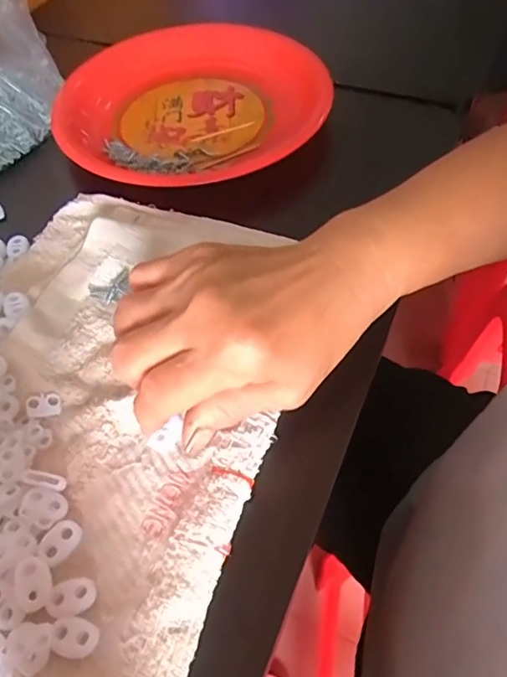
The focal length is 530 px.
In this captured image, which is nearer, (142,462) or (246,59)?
(142,462)

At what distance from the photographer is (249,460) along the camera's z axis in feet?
0.881

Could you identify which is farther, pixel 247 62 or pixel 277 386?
pixel 247 62

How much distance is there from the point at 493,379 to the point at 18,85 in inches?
40.15

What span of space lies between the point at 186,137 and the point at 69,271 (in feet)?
0.559

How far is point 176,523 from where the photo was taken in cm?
25.6

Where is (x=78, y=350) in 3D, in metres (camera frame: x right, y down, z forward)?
(-0.105, 0.007, 0.317)

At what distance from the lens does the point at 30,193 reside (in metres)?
0.436

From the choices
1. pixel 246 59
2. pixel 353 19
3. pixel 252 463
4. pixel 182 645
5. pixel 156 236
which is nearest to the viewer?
pixel 182 645

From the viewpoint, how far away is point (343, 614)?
883 mm

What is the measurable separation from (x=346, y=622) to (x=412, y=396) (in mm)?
514

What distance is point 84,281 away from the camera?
34.4 centimetres

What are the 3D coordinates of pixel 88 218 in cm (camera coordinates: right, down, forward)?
(-12.2, -8.9, 39.1)

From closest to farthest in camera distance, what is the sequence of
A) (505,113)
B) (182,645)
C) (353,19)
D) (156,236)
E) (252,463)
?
(182,645), (252,463), (156,236), (353,19), (505,113)

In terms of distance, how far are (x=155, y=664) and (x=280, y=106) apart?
0.408 meters

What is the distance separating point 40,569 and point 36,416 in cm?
8.4

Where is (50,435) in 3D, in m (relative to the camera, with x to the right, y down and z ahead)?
(-0.111, 0.053, 0.289)

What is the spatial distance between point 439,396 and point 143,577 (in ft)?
1.313

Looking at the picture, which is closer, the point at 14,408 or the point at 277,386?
the point at 277,386

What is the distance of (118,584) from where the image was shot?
0.244 metres

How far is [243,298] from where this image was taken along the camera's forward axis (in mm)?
227

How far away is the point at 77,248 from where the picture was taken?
365 mm

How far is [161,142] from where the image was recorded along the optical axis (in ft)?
1.458
